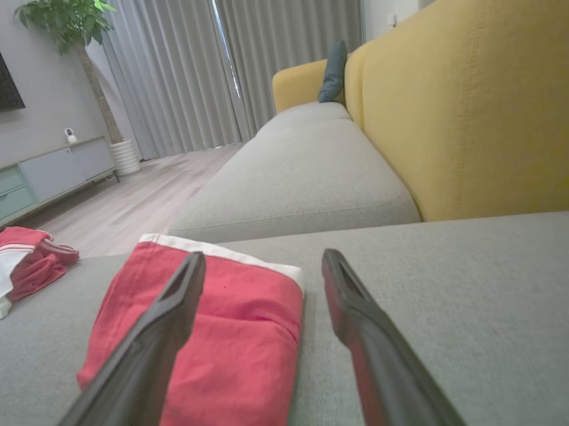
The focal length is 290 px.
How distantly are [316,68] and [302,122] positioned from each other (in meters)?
1.242

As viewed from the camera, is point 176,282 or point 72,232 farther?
point 72,232

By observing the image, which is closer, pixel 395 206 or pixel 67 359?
pixel 67 359

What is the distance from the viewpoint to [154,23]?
11.138ft

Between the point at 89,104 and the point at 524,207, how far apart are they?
3904 mm

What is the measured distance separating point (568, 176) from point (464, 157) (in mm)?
146

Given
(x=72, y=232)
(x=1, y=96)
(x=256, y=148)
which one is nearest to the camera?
(x=256, y=148)

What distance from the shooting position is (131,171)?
328.9 centimetres

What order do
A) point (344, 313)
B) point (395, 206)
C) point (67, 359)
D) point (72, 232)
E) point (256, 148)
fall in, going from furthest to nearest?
1. point (72, 232)
2. point (256, 148)
3. point (395, 206)
4. point (67, 359)
5. point (344, 313)

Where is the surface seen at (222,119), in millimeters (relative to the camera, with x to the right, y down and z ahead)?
(-796, -1195, 3770)

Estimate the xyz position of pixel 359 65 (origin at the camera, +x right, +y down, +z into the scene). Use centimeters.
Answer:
(36.1, -71.4, 150.3)

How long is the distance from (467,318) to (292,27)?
3738mm

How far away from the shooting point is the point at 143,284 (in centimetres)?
23.8

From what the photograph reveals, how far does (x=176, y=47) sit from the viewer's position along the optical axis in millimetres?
3487

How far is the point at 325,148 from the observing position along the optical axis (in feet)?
3.089

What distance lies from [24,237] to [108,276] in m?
0.177

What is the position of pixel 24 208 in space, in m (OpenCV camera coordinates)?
(-1.900, -0.041, 1.950)

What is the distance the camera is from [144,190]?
247.0 cm

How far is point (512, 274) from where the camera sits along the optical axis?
0.268 m

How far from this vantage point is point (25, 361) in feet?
0.856

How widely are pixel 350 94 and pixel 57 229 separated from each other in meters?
2.183

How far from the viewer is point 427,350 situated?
0.208 m

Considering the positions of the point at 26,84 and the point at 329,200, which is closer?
the point at 329,200
